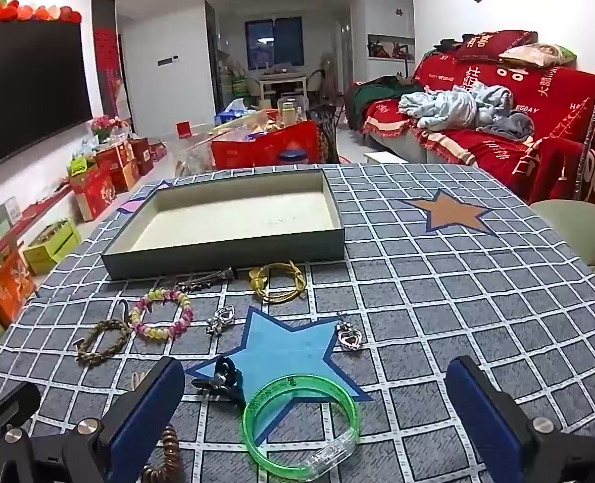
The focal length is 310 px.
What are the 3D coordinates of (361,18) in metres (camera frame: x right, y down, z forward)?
(0.933, -3.553, 3.913)

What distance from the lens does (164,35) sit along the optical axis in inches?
147.92

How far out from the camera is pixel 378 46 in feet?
13.275

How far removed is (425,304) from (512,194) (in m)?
0.378

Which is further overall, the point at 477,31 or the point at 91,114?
the point at 91,114

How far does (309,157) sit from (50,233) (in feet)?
5.399

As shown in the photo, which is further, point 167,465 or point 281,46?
point 281,46

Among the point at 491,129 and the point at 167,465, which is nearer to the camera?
the point at 167,465

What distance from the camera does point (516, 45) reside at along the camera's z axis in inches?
52.19

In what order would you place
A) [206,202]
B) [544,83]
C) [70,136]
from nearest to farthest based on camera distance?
[206,202] → [544,83] → [70,136]

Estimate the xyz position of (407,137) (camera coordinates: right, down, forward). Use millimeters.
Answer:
(676, -663, 1783)

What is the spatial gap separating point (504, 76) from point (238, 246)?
6.902ft

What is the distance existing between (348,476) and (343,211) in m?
0.348

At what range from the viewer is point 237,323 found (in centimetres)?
26.4

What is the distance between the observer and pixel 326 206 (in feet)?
1.487

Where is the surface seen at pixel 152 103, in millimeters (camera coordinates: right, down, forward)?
(-2301, -2232, 4227)

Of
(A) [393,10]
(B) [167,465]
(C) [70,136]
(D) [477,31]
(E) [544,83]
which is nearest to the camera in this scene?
(B) [167,465]

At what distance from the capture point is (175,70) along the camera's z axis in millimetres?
4082

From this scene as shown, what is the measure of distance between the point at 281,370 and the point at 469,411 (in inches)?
6.41

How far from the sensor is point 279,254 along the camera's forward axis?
33.0 cm

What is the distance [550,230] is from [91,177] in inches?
102.56

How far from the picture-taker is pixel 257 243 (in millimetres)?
321

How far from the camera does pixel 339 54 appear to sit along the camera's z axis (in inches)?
210.62
